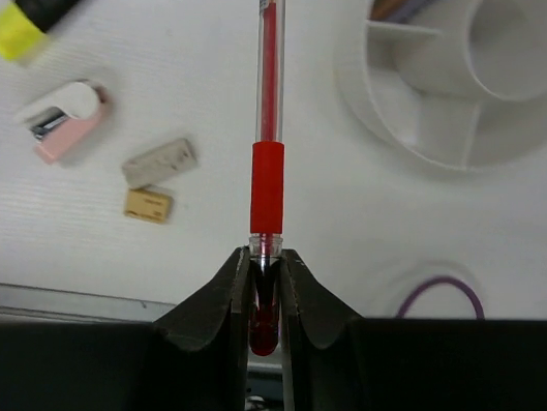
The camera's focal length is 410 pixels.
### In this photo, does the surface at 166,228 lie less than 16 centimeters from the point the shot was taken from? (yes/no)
No

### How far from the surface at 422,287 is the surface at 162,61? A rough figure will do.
30 centimeters

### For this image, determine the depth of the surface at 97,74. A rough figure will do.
29 centimeters

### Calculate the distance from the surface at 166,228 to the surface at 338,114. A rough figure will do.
17 centimeters

